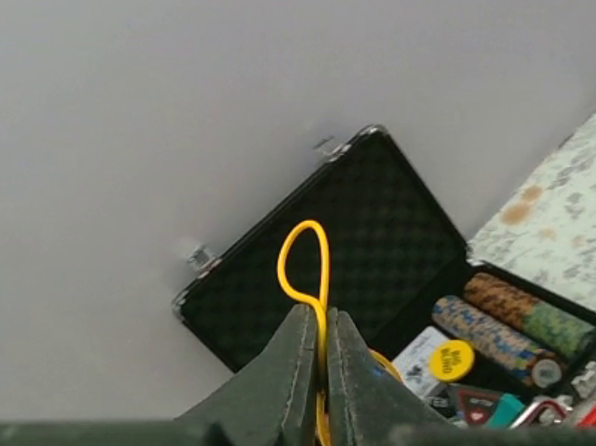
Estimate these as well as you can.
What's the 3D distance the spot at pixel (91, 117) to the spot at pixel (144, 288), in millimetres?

181 millimetres.

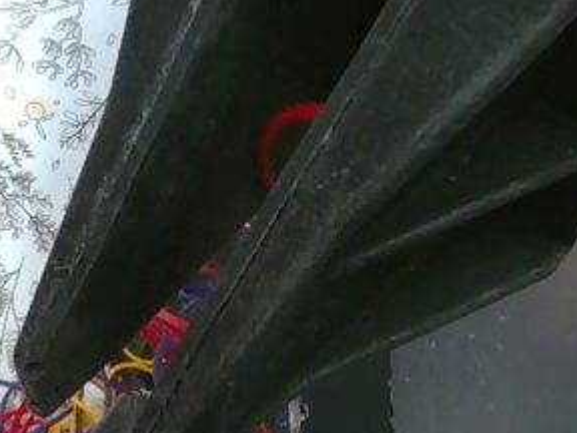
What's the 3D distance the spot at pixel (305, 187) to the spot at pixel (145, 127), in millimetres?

24 millimetres.

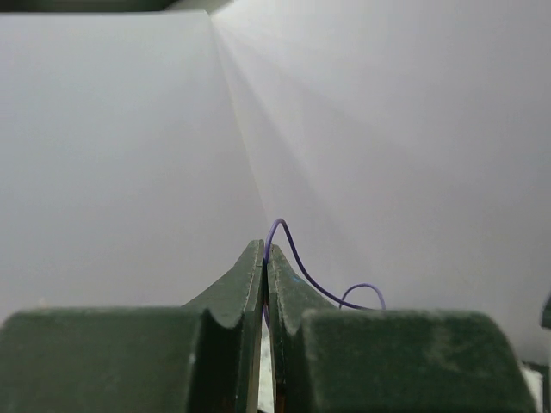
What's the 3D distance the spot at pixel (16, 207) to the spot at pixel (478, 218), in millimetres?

903 millimetres.

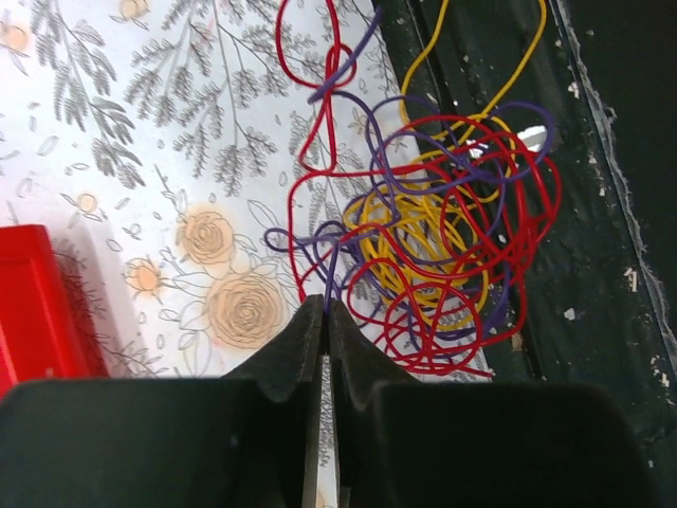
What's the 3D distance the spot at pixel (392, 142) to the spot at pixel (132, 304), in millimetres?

155 millimetres.

